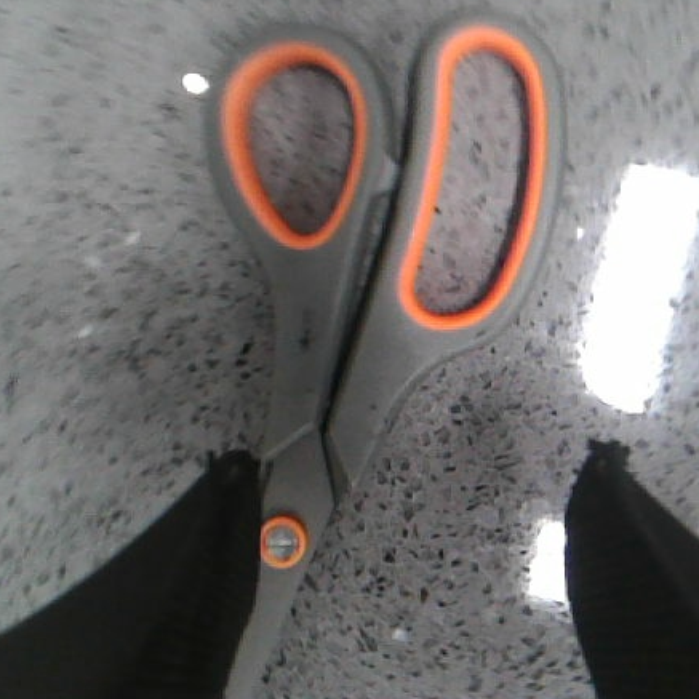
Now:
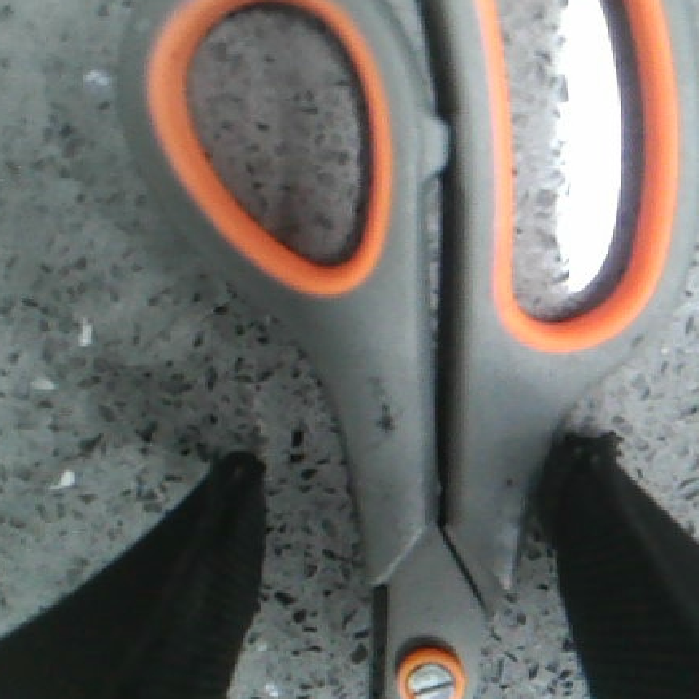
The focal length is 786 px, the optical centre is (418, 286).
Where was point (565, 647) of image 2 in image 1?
[387, 558]
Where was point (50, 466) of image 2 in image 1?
[77, 319]
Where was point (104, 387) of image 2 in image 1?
[132, 276]
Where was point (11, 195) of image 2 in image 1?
[120, 137]
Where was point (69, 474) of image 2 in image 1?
[87, 328]
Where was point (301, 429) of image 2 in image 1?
[250, 343]
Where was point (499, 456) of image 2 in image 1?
[372, 387]
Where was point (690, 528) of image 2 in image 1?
[495, 492]
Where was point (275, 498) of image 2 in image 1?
[217, 386]
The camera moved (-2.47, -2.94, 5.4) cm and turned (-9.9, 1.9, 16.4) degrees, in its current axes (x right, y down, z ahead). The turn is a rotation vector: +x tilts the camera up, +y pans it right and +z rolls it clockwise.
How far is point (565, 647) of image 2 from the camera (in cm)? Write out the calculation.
In image 1: (387, 558)
Lens distortion: small
Corrected for the turn = (387, 558) rotated by (9.9, -1.9, -16.4) degrees = (419, 416)
Disparity in y = 416 − 647 = -231 px
Pixels from centre = 416 − 286 = 130 px
Depth = (focal length × move down − pixels from centre × move ahead) ÷ disparity = (786 × (-2.94) − 130 × 5.4) ÷ (-231) = (-2310.84 − 702) ÷ (-231) = -3012.84 ÷ (-231) = 13.0 cm
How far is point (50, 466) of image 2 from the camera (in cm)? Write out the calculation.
In image 1: (77, 319)
Lens distortion: small
Corrected for the turn = (77, 319) rotated by (9.9, -1.9, -16.4) degrees = (51, 284)
Disparity in y = 284 − 466 = -182 px
Pixels from centre = 284 − 286 = -2 px
Depth = (focal length × move down − pixels from centre × move ahead) ÷ disparity = (786 × (-2.94) − (-2) × 5.4) ÷ (-182) = (-2310.84 − (-10.8)) ÷ (-182) = -2300.04 ÷ (-182) = 12.6 cm
